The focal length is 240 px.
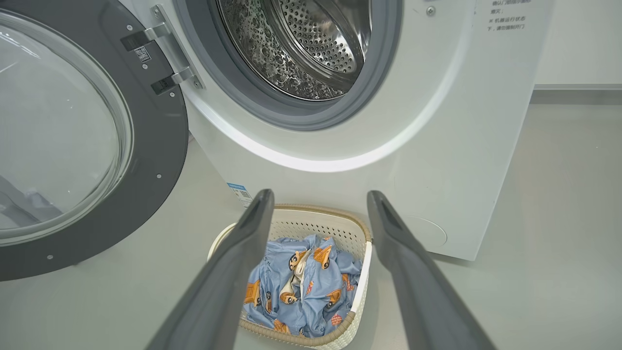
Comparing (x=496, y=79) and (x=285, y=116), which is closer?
(x=496, y=79)

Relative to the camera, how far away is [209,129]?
486mm

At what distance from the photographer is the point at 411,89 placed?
0.280m

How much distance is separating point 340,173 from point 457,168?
171 millimetres

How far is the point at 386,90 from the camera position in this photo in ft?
0.978

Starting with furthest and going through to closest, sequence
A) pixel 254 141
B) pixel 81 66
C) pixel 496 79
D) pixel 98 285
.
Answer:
pixel 98 285
pixel 254 141
pixel 81 66
pixel 496 79

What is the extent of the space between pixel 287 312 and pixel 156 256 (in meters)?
0.497

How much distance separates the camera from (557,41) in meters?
0.608

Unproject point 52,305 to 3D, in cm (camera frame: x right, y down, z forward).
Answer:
(-76.3, 39.3, 67.2)

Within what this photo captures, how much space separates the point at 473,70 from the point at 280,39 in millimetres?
551

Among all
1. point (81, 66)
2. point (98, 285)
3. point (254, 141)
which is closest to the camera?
point (81, 66)

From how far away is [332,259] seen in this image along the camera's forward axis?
0.456m

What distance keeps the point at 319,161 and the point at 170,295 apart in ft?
1.596

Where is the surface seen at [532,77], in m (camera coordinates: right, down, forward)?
(0.205, -0.088, 0.210)

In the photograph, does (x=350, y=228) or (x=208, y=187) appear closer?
(x=350, y=228)

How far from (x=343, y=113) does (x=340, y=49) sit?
368 mm

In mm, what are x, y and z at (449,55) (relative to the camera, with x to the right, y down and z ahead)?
(142, -118, 235)

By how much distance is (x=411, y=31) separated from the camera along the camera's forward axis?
9.52 inches

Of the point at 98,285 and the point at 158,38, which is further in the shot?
the point at 98,285

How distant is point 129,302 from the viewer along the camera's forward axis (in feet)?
1.957

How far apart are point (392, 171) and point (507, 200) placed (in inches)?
14.92

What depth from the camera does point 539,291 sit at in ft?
1.274

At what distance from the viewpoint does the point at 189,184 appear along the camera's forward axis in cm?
94.5
